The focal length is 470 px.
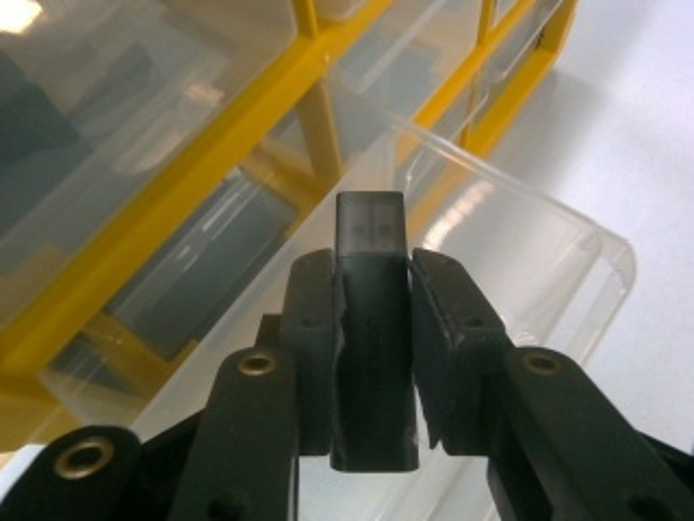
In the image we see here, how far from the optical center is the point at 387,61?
0.527 ft

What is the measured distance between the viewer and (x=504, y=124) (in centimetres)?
35.6

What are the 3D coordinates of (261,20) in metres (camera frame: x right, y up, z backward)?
(-0.022, 0.062, -0.119)

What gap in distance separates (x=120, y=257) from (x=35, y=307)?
22 millimetres

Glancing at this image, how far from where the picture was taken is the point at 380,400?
0.275 feet

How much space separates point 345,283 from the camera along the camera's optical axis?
0.089 metres

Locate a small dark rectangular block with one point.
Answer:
(367, 233)

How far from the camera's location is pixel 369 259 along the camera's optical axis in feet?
0.295

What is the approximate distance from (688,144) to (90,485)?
429mm

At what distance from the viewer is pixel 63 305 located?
107mm

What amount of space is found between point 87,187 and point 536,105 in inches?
14.31

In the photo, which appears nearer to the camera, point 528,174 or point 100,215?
point 100,215

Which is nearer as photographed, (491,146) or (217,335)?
(217,335)

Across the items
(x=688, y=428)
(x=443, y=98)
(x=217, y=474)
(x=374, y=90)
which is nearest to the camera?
(x=217, y=474)

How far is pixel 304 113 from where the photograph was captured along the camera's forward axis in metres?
0.172

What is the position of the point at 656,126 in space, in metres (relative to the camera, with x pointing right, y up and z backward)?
(0.234, 0.101, -0.364)

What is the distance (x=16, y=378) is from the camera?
10.5 cm

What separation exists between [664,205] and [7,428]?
389 millimetres
